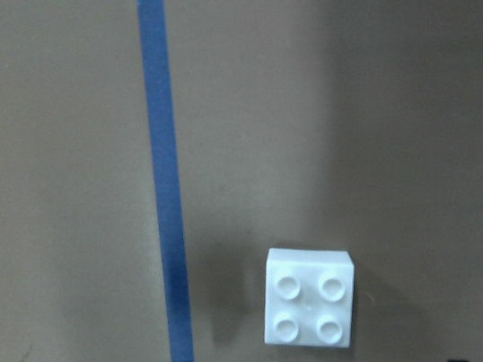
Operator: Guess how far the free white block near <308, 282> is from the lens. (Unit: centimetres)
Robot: 16 cm.
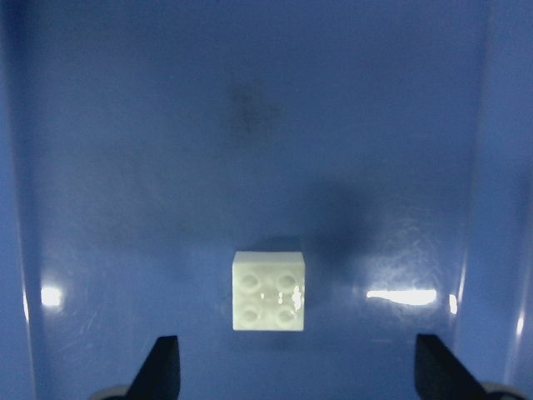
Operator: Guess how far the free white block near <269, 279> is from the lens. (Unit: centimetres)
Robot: 18 cm.
